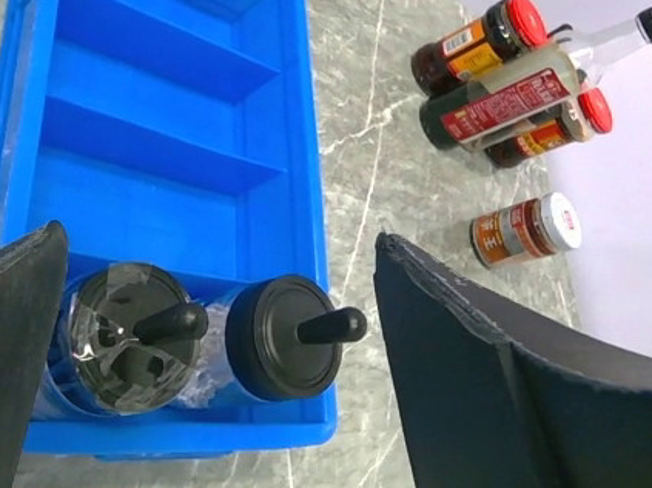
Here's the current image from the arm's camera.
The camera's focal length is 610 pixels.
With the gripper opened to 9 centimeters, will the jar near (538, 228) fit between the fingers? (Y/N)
Y
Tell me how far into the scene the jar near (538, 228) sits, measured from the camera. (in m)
The estimated depth of the jar near (538, 228) from the camera is 0.610 meters.
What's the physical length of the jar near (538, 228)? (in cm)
End to end, the jar near (538, 228) spans about 11.0 centimeters.
